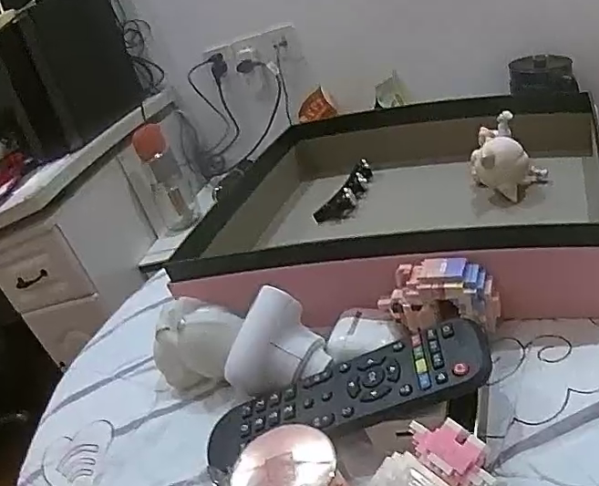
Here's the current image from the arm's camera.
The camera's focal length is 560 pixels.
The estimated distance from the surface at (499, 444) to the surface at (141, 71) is 1.47 metres.
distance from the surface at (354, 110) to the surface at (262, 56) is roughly 0.27 metres
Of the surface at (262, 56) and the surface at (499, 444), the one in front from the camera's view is the surface at (499, 444).
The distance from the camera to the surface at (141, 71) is 1.47 metres.
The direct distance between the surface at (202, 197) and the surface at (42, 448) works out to 1.13 metres.
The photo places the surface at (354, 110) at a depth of 1.35 metres.
